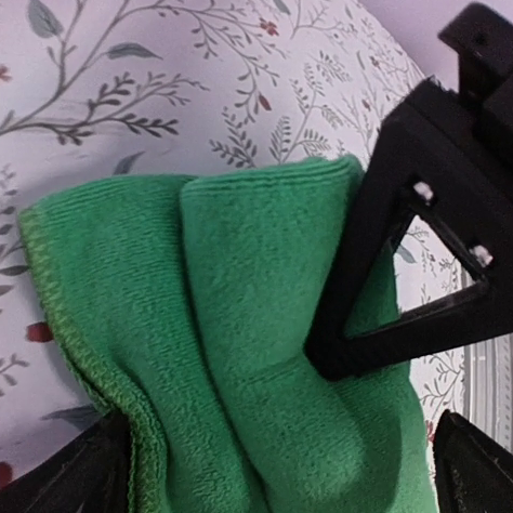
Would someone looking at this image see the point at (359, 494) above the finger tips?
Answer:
no
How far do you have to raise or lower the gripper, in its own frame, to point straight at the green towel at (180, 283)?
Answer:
1.4 in up
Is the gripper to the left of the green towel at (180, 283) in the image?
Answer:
no
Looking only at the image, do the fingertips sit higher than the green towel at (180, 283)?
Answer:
no
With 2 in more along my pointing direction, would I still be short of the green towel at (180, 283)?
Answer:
no
